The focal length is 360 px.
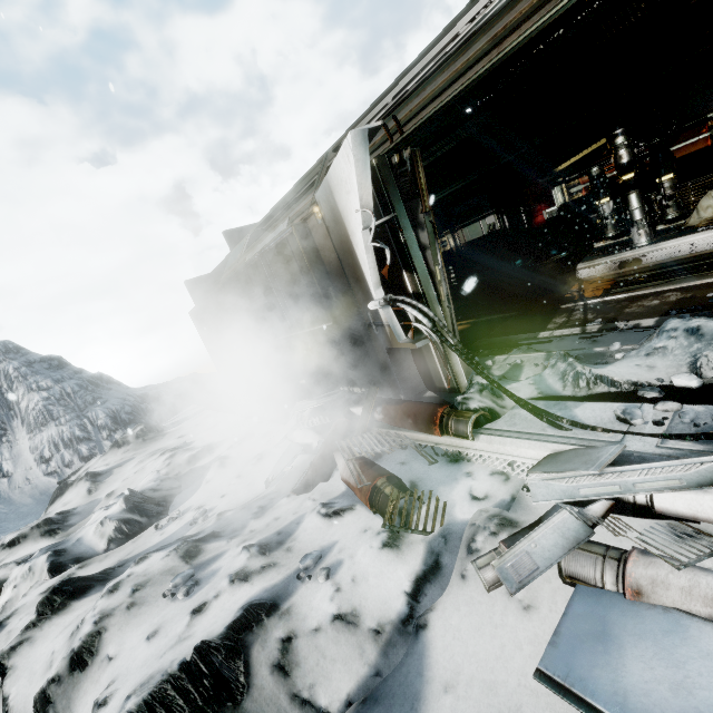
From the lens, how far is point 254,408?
7.75 m

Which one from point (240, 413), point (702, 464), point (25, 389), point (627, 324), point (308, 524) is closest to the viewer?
point (702, 464)

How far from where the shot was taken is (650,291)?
613cm

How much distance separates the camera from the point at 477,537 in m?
2.42

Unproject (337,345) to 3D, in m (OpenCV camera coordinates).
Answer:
(-0.30, -0.16, 5.44)

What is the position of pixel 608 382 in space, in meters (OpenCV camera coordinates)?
(2.11, 0.22, 2.99)

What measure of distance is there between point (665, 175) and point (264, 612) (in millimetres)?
9655

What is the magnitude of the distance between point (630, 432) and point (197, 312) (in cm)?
1009

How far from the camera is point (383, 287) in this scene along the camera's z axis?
14.4 feet

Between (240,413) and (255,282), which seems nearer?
(255,282)

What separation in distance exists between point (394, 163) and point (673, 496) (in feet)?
11.6

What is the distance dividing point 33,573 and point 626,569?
6.14 metres

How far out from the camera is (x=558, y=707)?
5.14 ft

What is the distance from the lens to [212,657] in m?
2.05

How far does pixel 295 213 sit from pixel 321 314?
172 cm

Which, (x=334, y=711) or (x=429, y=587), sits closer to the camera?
(x=334, y=711)

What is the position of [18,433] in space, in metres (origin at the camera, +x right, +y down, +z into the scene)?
(-10.28, 2.36, 10.84)

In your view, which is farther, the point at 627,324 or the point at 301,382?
the point at 301,382

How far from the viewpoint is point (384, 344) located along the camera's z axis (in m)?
4.14

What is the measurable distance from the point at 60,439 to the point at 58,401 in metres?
1.58

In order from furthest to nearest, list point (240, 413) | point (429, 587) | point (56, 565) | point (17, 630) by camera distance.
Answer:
point (240, 413)
point (56, 565)
point (17, 630)
point (429, 587)

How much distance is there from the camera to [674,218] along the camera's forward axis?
27.3 feet

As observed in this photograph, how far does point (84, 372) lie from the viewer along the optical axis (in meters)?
13.3
